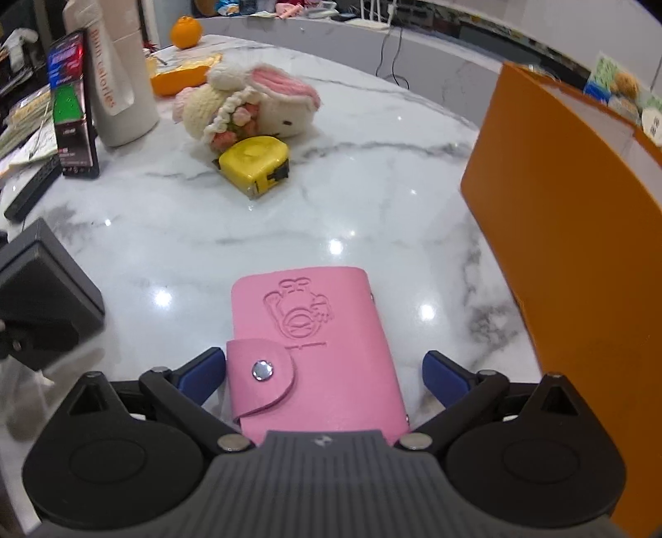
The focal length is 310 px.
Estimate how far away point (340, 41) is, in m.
1.173
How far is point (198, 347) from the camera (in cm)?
15.7
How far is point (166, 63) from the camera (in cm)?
46.5
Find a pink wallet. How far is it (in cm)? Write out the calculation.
Location: (318, 352)
Opposite edges: (228, 358), (390, 353)
Apparent size = sqrt((390 - 228)**2 + (358 - 353)**2) = 162 px
Physical size ~ 7.0 cm
Depth = focal length * physical size / apparent size = 310 * 7.0 / 162 = 13.4 cm
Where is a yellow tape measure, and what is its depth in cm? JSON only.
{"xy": [252, 164], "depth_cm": 21.4}
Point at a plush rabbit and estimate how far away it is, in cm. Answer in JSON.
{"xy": [248, 108], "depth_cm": 22.0}
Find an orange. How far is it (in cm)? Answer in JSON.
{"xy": [187, 30], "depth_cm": 49.2}
